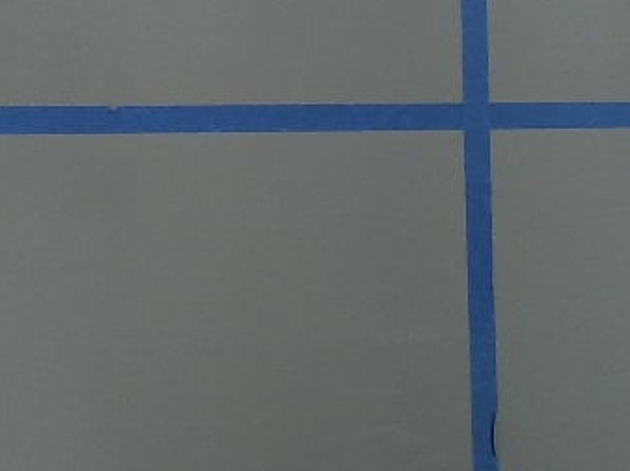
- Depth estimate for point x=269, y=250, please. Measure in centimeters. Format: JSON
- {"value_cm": 31.9}
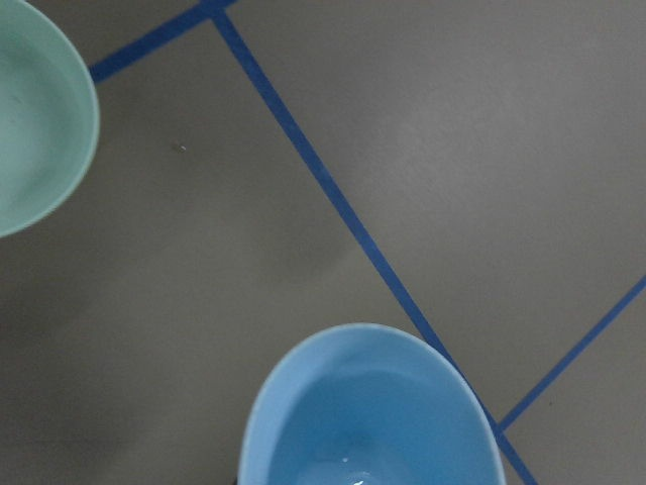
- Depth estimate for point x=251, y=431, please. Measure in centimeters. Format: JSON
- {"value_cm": 14.4}
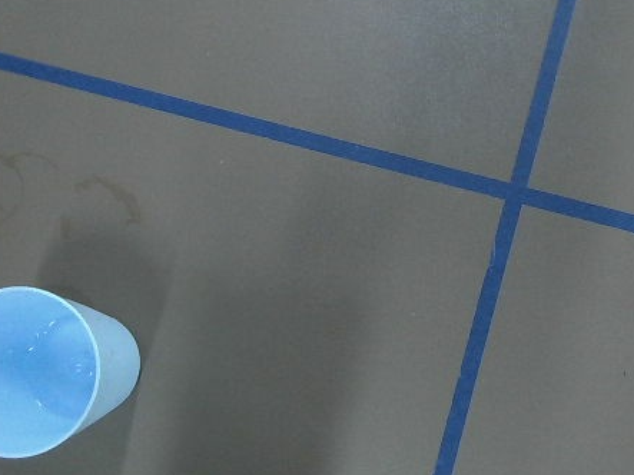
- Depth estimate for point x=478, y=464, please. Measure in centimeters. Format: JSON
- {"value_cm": 35.8}
